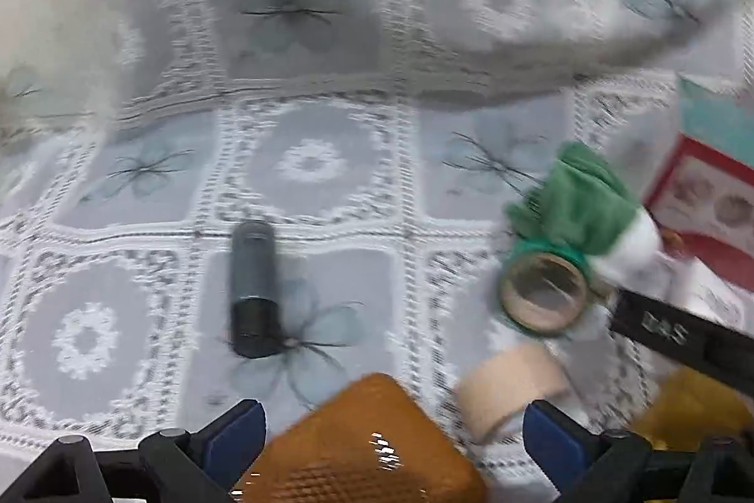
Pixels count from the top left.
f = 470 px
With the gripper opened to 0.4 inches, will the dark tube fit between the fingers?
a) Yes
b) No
b) No
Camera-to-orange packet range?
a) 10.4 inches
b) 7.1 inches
b) 7.1 inches
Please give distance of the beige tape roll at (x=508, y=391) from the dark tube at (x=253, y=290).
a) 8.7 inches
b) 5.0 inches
b) 5.0 inches
